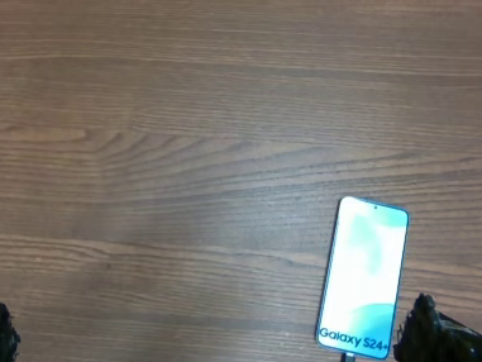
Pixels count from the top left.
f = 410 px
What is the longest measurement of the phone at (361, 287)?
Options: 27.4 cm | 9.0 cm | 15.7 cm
15.7 cm
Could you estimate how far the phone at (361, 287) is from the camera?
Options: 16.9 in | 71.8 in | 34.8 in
16.9 in
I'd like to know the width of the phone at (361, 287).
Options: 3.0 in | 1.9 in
3.0 in
